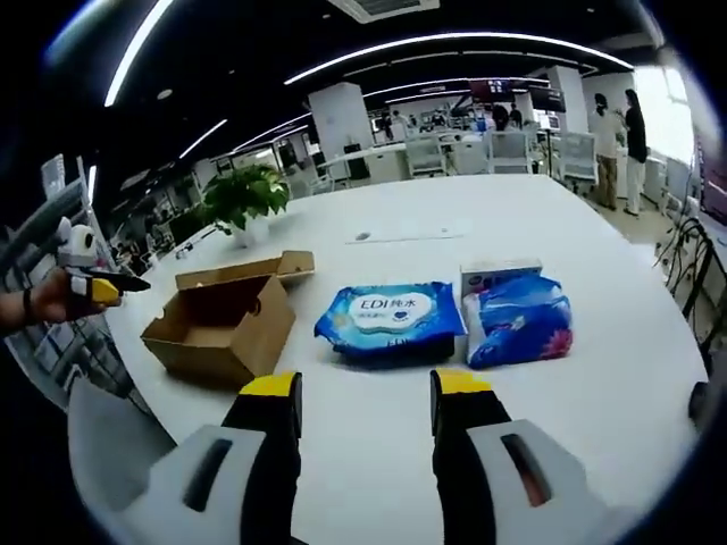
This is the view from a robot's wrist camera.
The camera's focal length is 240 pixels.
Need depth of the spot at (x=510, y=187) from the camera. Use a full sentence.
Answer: The camera is separated from the spot at (x=510, y=187) by 72 cm.
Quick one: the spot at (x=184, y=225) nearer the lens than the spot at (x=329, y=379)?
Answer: no
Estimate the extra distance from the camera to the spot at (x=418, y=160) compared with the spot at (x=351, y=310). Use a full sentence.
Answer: In this image, the spot at (x=418, y=160) is behind the spot at (x=351, y=310) by roughly 258 cm.
